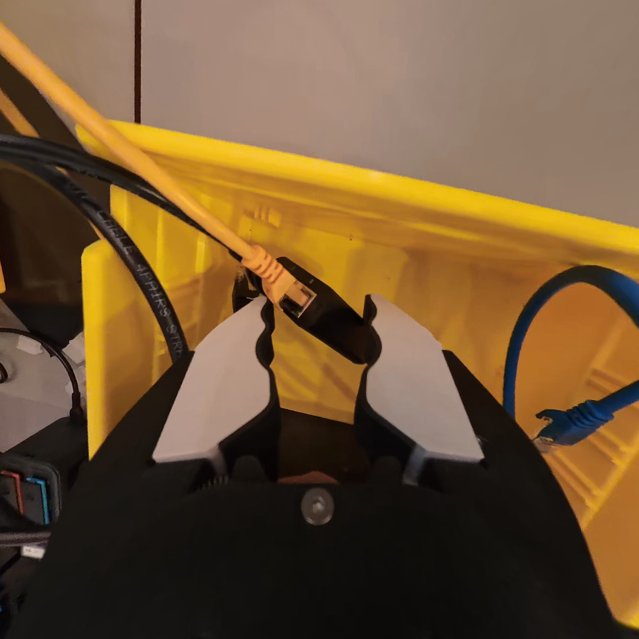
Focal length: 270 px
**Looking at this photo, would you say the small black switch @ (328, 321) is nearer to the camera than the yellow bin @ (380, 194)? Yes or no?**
No.

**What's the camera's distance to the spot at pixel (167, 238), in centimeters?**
Its depth is about 11.3cm.

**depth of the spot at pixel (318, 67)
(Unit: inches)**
The camera is 5.8in from the spot at pixel (318, 67).

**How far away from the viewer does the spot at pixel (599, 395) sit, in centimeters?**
I'd estimate 12.8cm.

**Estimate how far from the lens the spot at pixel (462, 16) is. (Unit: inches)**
About 5.4in.

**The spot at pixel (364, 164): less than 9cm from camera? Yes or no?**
No.

